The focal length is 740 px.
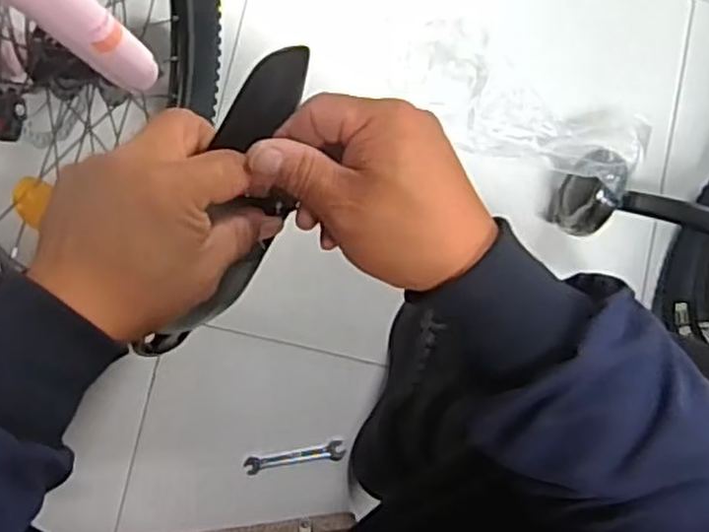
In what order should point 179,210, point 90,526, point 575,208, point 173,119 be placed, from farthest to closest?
point 575,208, point 90,526, point 173,119, point 179,210

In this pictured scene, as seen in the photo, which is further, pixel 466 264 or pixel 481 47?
pixel 481 47

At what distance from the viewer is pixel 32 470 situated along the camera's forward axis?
31.5 centimetres

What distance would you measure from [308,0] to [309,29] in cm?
3.6

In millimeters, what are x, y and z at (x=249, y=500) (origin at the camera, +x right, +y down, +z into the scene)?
(-122, 273, 850)

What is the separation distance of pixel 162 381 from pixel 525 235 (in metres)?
0.50

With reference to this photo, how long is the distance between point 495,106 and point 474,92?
3.3 centimetres

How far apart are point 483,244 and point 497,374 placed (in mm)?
71

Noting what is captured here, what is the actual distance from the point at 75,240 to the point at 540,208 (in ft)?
2.40

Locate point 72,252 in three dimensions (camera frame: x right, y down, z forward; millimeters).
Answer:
(-132, -6, 337)

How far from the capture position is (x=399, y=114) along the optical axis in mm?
357

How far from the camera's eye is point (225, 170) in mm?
359

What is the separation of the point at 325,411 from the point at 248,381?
10.1 centimetres

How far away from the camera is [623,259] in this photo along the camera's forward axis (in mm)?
981

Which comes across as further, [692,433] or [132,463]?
[132,463]

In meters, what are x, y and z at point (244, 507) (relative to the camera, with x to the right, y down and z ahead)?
(-0.128, 0.281, 0.848)

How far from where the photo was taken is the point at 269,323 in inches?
34.00

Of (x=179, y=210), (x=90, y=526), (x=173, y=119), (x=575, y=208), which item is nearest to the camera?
(x=179, y=210)

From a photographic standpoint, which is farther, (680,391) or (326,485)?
(326,485)

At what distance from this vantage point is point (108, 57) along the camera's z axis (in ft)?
1.66

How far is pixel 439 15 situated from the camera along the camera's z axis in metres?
0.93

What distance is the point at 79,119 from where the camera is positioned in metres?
0.65

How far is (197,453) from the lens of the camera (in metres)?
0.84
